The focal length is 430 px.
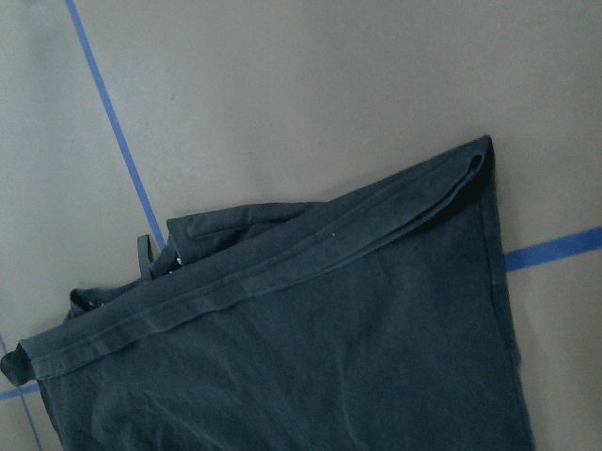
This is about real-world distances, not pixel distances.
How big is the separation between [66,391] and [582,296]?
509 millimetres

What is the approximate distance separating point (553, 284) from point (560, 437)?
80 mm

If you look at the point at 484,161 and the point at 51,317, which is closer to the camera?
the point at 484,161

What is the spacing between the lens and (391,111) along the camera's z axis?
23.6cm

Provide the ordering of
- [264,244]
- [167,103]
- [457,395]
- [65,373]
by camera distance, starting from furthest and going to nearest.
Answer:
[65,373], [167,103], [264,244], [457,395]

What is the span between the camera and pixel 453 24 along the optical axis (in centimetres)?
21.2

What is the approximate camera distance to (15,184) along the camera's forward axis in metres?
0.48

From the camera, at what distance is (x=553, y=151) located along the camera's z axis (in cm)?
19.7

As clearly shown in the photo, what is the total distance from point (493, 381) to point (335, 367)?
0.318 ft

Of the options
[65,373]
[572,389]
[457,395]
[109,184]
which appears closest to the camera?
[572,389]

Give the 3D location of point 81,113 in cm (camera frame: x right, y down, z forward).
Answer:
(-19.9, -10.0, 39.1)

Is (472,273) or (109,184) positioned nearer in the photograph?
(472,273)

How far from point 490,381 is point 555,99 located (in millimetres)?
144

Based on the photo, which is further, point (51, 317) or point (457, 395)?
point (51, 317)

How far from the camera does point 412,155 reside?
0.765 feet

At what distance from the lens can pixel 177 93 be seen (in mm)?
321

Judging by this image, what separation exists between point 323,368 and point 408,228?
11.6 cm

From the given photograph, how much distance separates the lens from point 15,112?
45.6 cm

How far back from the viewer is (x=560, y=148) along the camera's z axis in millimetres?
196

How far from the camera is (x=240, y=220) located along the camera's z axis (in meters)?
0.30

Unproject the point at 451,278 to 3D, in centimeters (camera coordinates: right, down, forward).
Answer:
(8.0, 2.9, 23.2)

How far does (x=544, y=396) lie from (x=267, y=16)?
26.3 centimetres

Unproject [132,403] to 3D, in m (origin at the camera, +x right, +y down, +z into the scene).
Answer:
(-0.163, 0.173, 0.417)
